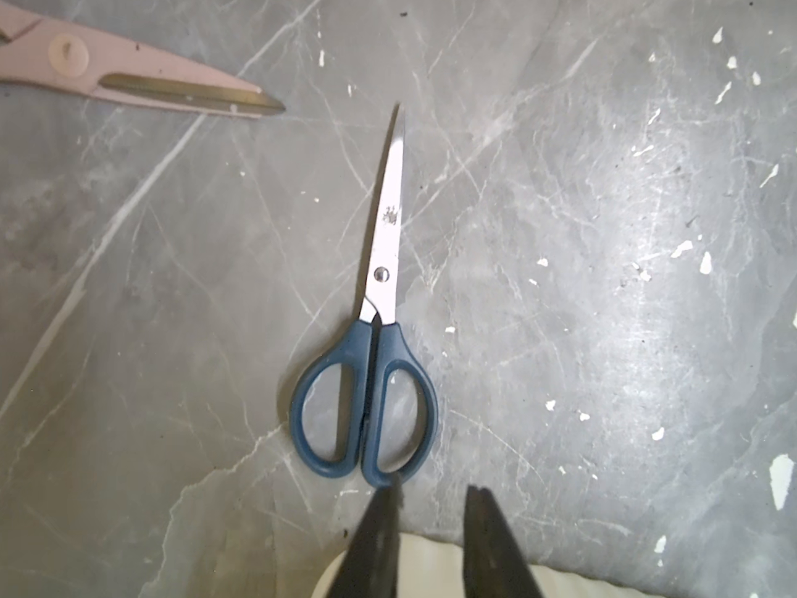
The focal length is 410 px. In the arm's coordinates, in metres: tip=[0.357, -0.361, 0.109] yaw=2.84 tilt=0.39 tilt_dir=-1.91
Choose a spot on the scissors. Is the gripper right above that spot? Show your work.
Scissors: at (371, 351)
Going straight down, the gripper lands at: (422, 373)
Error right in the picture ~ -0.024 m
Error up in the picture ~ 0.010 m
Picture right, in the arm's axes = (cos(yaw), sin(yaw)) = (cos(2.84), sin(2.84)) = (-0.955, 0.297)
Picture up, in the arm's axes = (-sin(yaw), cos(yaw)) = (-0.297, -0.955)
Move = error right * picture right + error up * picture up = -0.024 * (-0.955, 0.297) + 0.010 * (-0.297, -0.955) = (0.020, -0.017) m
Target = tip + move = (0.357, -0.361) + (0.020, -0.017) = (0.377, -0.378) m
Distance to move = sqrt(0.020**2 + (-0.017)**2) = 0.026 m
Lined up (within 0.02 m)? 0.026 >= 0.02, so no
